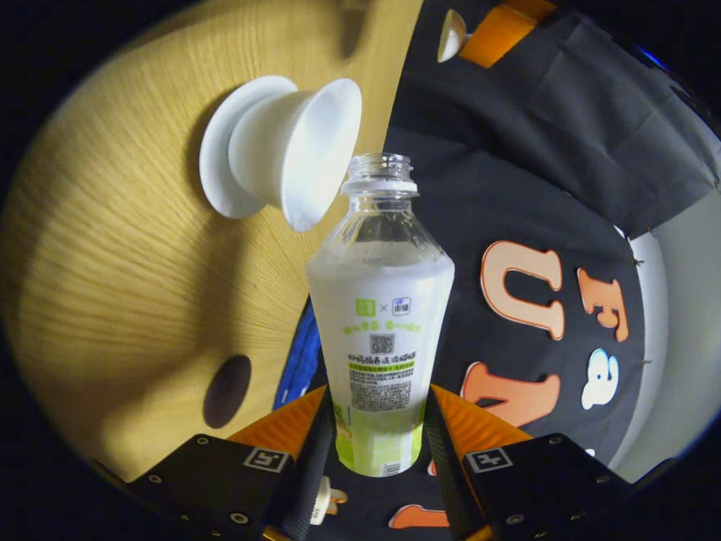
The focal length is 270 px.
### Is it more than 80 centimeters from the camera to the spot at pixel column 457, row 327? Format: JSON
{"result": false}

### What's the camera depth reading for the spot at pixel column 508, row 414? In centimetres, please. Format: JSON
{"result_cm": 31.4}

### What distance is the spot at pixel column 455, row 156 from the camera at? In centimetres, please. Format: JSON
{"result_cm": 58.3}

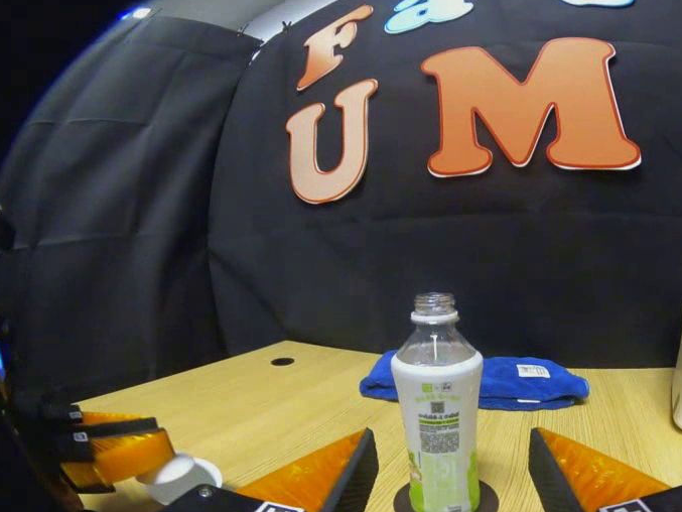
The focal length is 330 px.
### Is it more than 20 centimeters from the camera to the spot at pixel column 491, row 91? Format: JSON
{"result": true}

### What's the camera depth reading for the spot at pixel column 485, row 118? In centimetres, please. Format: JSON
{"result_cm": 33.6}

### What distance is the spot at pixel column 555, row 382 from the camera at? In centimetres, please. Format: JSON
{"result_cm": 24.6}

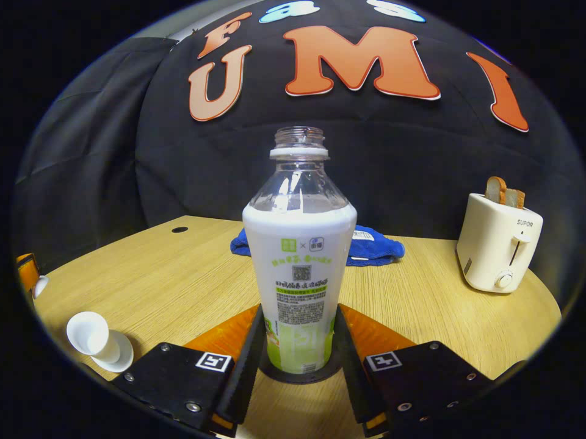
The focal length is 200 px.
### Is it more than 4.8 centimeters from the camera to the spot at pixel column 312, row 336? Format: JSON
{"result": true}

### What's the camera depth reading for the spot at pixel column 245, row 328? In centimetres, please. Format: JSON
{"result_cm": 9.2}

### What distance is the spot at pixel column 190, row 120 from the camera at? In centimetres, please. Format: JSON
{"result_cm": 38.5}

